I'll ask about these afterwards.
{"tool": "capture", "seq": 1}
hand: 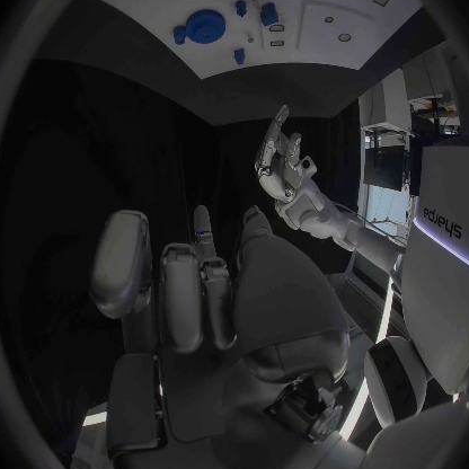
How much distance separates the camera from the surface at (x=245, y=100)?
The depth at the surface at (x=245, y=100) is 45.7 centimetres.
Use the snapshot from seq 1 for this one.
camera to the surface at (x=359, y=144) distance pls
From where the picture was taken, the surface at (x=359, y=144) is about 96.4 centimetres away.
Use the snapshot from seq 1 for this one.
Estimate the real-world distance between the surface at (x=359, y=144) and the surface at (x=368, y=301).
Straight-line distance, the surface at (x=359, y=144) to the surface at (x=368, y=301): 241.2 centimetres.
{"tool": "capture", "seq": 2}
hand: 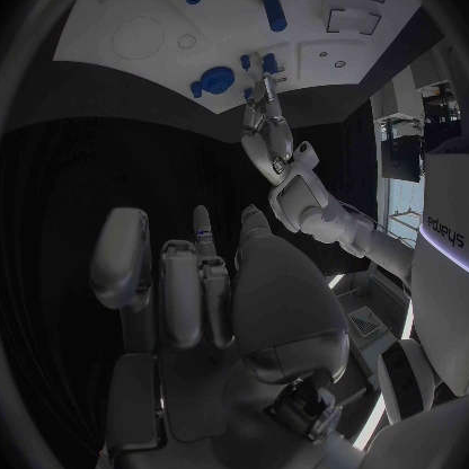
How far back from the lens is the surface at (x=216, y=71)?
The surface at (x=216, y=71) has a depth from the camera of 19.7 centimetres.
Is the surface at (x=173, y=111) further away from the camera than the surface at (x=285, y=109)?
No
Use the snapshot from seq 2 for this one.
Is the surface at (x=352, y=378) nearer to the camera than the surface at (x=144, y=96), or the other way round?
Of the surface at (x=144, y=96) and the surface at (x=352, y=378), the shallower in depth is the surface at (x=144, y=96).
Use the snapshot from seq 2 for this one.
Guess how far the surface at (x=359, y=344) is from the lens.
The estimated depth of the surface at (x=359, y=344) from the camera is 170.5 centimetres.
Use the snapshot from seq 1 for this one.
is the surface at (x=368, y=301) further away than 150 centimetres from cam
Yes
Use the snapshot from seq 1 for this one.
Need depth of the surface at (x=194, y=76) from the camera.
Measured from the camera, the surface at (x=194, y=76) is 29.0 centimetres away.
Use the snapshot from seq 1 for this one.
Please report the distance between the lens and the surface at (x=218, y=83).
The depth at the surface at (x=218, y=83) is 33.6 centimetres.
